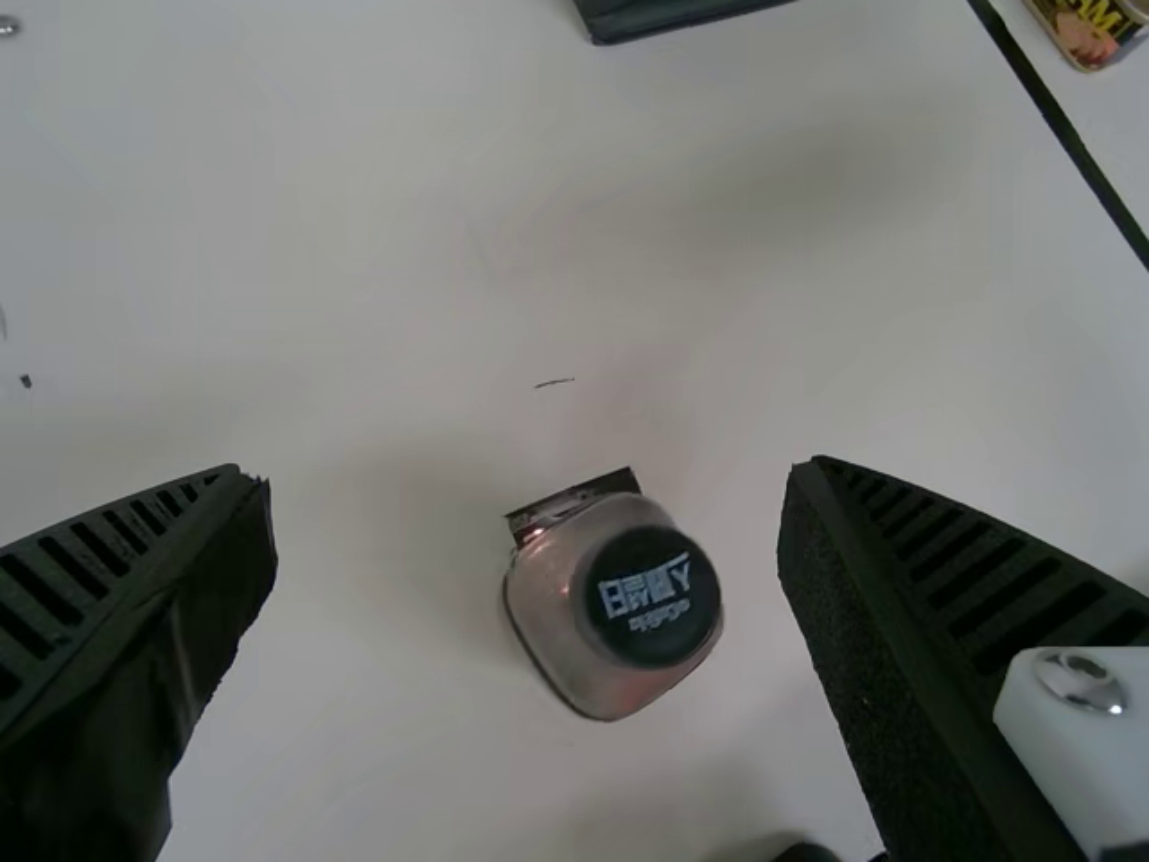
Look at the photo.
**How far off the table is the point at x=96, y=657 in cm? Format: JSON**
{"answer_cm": 26.9}

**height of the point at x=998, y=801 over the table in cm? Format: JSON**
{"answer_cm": 29.4}

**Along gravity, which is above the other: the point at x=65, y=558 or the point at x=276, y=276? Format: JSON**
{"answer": "point at x=65, y=558"}

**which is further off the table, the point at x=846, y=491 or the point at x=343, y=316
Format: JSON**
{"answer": "point at x=846, y=491"}

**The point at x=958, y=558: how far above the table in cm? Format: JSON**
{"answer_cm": 27.3}

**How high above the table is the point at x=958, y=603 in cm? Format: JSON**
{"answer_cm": 27.8}

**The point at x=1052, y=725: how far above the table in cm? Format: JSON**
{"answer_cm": 29.5}

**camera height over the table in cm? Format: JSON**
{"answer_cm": 35.3}

